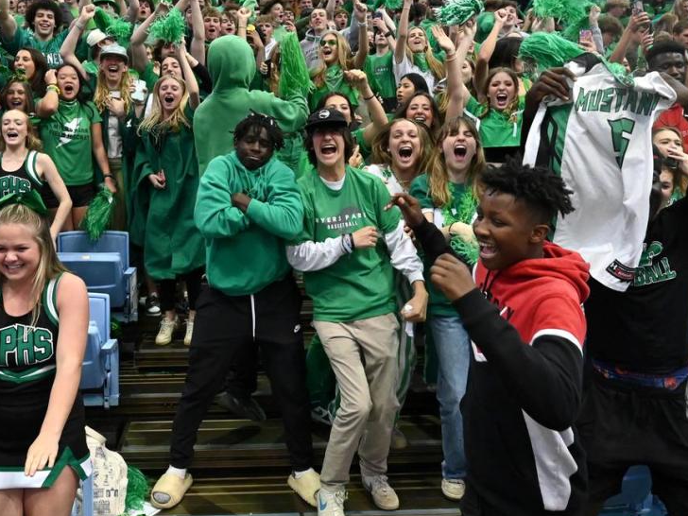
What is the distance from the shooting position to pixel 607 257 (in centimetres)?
328

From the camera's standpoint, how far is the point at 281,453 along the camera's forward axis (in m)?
4.82

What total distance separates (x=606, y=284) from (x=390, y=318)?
4.27ft

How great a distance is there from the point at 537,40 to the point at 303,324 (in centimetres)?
296

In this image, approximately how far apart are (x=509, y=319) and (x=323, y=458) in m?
2.48

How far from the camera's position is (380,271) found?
14.4 feet

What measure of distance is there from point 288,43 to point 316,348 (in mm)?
1904

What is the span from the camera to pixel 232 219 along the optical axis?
13.7 feet

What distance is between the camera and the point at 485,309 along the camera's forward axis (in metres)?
2.18

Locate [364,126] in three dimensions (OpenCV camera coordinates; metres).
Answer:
(0.15, -0.96, 6.59)

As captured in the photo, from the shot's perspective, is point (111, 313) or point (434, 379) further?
point (111, 313)

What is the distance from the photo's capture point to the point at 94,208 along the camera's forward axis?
6.01 m

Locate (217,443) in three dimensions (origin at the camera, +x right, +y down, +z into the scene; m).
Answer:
(-0.67, 0.98, 4.85)

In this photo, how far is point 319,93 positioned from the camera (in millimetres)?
6863

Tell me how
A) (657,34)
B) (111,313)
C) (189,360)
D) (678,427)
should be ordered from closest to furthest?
1. (678,427)
2. (189,360)
3. (111,313)
4. (657,34)

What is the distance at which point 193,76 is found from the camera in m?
6.03

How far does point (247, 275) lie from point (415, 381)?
5.08 ft

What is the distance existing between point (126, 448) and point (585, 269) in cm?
304

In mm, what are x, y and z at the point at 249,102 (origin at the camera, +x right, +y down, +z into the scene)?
(-527, -864, 5073)

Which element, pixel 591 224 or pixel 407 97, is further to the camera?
pixel 407 97

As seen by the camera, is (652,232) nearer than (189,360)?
Yes

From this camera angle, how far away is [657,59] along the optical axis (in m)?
4.50

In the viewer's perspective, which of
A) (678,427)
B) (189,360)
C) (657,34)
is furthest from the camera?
(657,34)
